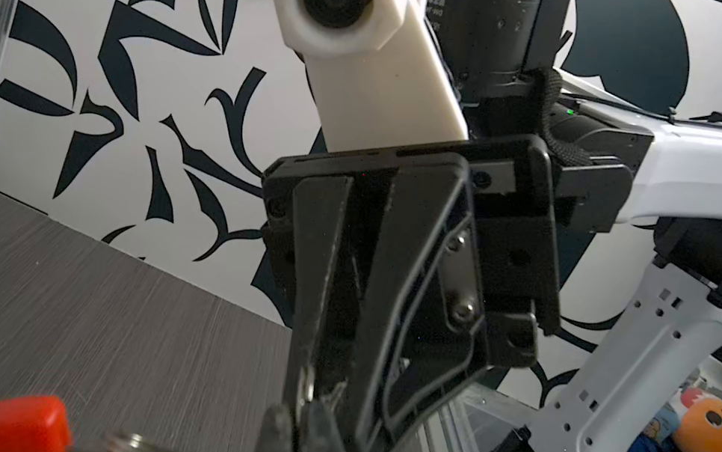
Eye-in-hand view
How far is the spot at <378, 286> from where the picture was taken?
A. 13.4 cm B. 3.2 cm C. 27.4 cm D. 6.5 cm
A
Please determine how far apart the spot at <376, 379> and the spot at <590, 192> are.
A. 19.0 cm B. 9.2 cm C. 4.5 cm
A
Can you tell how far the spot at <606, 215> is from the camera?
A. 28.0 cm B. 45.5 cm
A
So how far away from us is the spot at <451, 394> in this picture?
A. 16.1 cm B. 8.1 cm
A
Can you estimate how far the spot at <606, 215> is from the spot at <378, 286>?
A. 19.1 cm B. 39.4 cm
A
